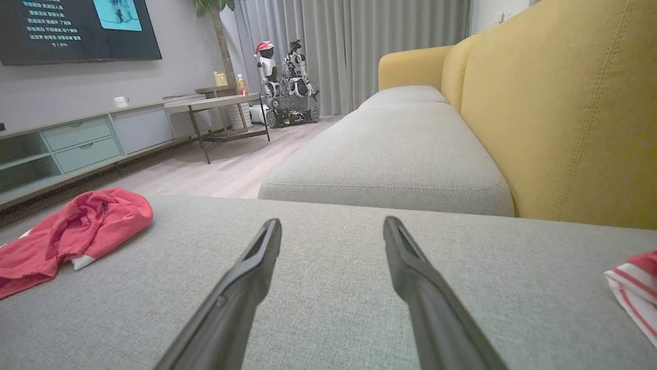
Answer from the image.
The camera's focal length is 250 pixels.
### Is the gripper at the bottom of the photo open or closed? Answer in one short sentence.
The gripper is open.

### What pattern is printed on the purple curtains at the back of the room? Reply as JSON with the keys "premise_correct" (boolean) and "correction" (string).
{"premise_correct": false, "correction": "The curtains are grey, not purple, and look plain."}

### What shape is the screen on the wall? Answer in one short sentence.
The screen is rectangular.

### Estimate the distance from the camera to the garment at pixel (x=77, y=226).
31.6 centimetres.

### How far away from the viewer does the point at (x=80, y=188) sit?
185.3 centimetres.

